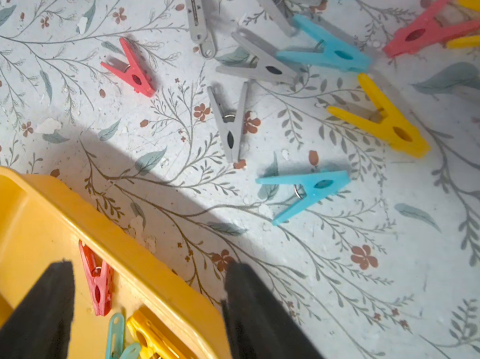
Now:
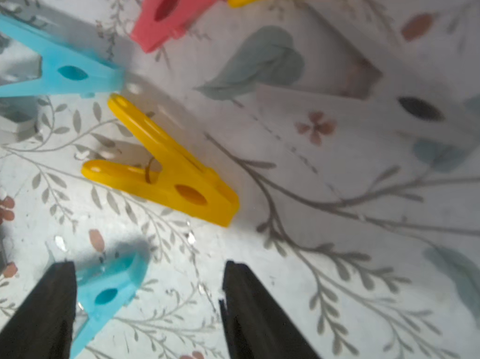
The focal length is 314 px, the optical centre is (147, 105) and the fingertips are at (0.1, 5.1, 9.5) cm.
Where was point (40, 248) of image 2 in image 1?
[269, 155]
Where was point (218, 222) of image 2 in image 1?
[414, 155]
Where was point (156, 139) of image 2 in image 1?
[387, 100]
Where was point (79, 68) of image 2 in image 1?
[348, 53]
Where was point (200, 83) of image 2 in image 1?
[414, 82]
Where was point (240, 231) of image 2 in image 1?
[419, 171]
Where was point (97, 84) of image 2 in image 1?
[358, 64]
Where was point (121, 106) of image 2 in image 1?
[367, 79]
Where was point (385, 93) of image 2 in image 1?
out of view
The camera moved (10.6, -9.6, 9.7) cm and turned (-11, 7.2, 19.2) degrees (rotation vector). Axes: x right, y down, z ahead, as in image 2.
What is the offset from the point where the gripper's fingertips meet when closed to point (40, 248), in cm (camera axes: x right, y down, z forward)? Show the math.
In image 1: (269, 155)
Lens distortion: small
With the camera's turn undone = (269, 155) rotated by (11, -7.2, -19.2) degrees = (225, 60)
Parallax in y = 60 − 248 = -188 px
Pixels from centre = 60 − 105 = -45 px
Depth = (focal length × move down − pixels from centre × move ahead) / parallax = (314 × (-9.6) − (-45) × 9.7) / (-188) = (-3014.4 − (-436.5)) / (-188) = -2577.9 / (-188) = 13.7 cm
Right of the camera ≈ -4.7 cm
Down from the camera ≈ 5.8 cm
From the fingertips = (right, down, depth) − fingertips = (-4.7, 5.8, 13.7) − (0.1, 5.1, 9.5) = (-4.8, 0.7, 4.2) cm
Between the fingers? no
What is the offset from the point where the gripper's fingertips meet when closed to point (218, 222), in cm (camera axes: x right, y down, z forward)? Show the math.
In image 1: (414, 155)
Lens distortion: small
With the camera's turn undone = (414, 155) rotated by (11, -7.2, -19.2) degrees = (348, 16)
Parallax in y = 16 − 222 = -206 px
Pixels from centre = 16 − 105 = -89 px
Depth = (focal length × move down − pixels from centre × move ahead) / parallax = (314 × (-9.6) − (-89) × 9.7) / (-206) = (-3014.4 − (-863.3)) / (-206) = -2151.1 / (-206) = 10.4 cm
Right of the camera ≈ 2.4 cm
Down from the camera ≈ 3.6 cm
From the fingertips = (right, down, depth) − fingertips = (2.4, 3.6, 10.4) − (0.1, 5.1, 9.5) = (2.3, -1.5, 0.9) cm
Between the fingers? maybe
